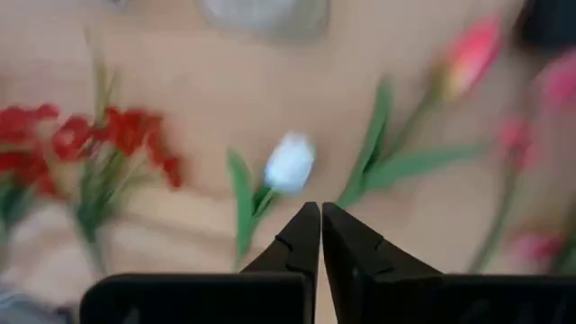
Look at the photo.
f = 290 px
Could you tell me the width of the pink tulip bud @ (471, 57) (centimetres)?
2.5 centimeters.
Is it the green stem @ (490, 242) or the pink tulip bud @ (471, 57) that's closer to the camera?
The pink tulip bud.
